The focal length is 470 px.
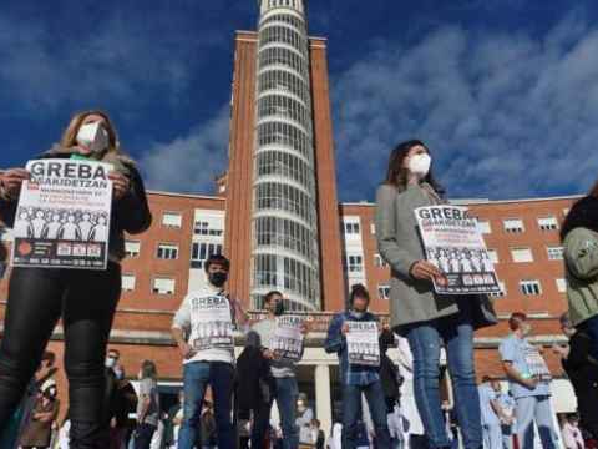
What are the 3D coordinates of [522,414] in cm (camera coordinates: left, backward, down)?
(-298, -633, 253)

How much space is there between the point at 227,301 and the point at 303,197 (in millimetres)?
36490

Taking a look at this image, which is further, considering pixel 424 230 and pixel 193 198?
pixel 193 198

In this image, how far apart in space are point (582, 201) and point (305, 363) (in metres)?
22.9

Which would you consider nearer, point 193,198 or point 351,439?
point 351,439

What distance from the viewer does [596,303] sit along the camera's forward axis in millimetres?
3351

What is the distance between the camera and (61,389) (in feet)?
72.5

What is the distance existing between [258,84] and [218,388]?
4452 centimetres

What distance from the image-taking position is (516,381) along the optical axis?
20.9 feet

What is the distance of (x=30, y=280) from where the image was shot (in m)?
2.68

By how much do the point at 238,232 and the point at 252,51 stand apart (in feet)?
72.7

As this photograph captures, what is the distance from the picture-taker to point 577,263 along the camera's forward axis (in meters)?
3.44

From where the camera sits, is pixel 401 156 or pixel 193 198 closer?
pixel 401 156

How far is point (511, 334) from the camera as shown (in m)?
6.83

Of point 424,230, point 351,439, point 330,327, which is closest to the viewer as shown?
point 424,230

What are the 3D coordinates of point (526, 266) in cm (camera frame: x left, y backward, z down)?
(-2363, -4940, 433)

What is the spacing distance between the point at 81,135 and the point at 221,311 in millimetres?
2682

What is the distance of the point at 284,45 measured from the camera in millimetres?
48351

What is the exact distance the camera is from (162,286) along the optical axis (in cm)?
4457

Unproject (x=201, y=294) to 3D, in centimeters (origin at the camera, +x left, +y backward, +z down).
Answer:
(115, -551, 83)

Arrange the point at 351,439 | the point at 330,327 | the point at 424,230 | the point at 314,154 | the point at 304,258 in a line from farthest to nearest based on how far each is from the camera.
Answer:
the point at 314,154, the point at 304,258, the point at 330,327, the point at 351,439, the point at 424,230

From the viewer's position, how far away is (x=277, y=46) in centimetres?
4809

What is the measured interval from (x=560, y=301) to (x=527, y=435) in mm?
46955
